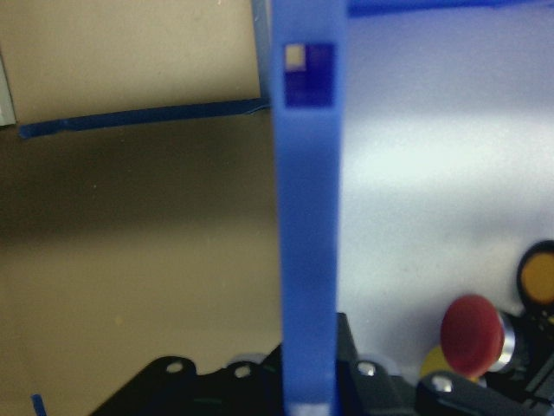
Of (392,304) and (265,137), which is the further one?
(392,304)

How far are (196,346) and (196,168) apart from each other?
0.520 feet

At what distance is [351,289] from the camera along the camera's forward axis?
33.4 cm

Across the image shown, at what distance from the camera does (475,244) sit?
12.68 inches

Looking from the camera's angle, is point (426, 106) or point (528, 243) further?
point (528, 243)

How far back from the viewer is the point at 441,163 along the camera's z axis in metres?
0.305

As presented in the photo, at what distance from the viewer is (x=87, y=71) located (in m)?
0.295

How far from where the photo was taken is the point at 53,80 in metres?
0.297

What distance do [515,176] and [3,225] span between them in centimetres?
41.0

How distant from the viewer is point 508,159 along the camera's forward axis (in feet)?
0.992

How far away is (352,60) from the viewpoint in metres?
0.286

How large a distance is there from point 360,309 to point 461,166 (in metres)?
0.141

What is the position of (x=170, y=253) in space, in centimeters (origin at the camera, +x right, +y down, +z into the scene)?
(-9.2, 3.7, 33.2)

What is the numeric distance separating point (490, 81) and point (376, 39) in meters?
0.088

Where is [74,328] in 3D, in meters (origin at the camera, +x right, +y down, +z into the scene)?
(-0.182, 0.105, 0.353)

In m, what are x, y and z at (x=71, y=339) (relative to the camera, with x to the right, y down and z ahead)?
(-0.186, 0.116, 0.355)

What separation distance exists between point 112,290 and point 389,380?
294 millimetres

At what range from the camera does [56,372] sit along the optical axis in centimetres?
36.4

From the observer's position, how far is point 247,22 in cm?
28.2

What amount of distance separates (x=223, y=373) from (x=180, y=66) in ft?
0.795

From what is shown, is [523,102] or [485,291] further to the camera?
[485,291]
